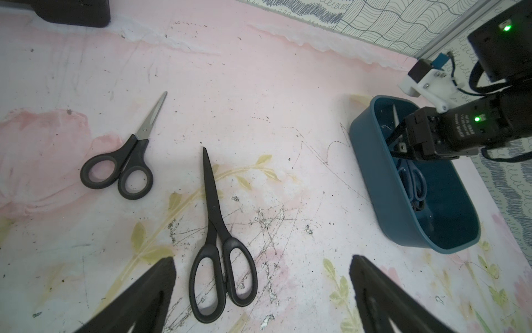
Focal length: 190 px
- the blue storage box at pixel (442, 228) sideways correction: 316 millimetres to the right
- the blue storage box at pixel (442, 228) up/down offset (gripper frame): 157 millimetres down
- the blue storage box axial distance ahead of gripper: 181 millimetres
